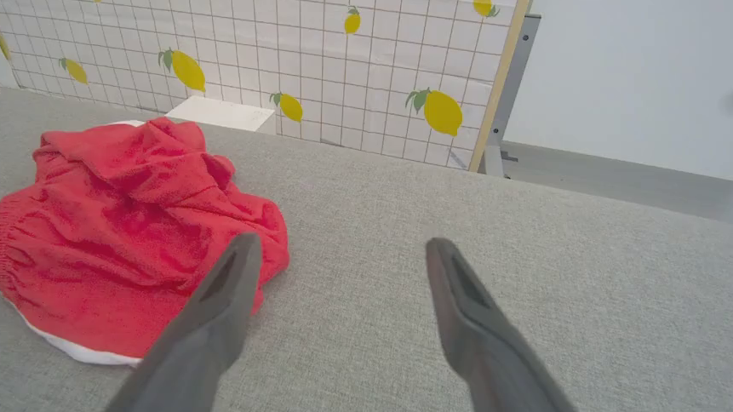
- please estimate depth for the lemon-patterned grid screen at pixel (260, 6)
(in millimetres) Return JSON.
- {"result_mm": 820}
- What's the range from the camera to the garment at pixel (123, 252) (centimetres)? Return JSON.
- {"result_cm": 22.5}
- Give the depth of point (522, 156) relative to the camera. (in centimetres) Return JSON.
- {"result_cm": 108.7}
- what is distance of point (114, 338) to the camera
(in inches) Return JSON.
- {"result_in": 8.2}
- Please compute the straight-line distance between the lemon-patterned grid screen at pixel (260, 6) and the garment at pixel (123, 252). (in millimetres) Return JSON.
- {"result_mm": 734}
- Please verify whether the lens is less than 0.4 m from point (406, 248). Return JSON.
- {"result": true}
